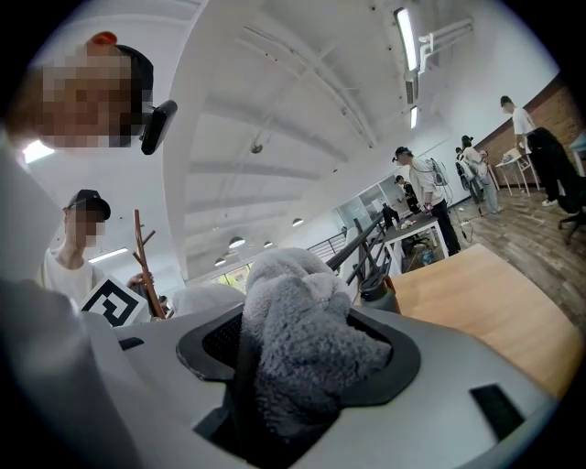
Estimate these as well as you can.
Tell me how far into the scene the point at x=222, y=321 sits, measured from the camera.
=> 0.07 meters
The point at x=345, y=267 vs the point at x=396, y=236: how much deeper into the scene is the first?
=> 1.96 meters
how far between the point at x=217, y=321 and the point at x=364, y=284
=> 0.50 meters
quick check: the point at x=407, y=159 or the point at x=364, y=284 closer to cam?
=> the point at x=364, y=284
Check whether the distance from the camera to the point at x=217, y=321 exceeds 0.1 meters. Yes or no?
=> no
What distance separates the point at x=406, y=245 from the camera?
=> 2.55 meters
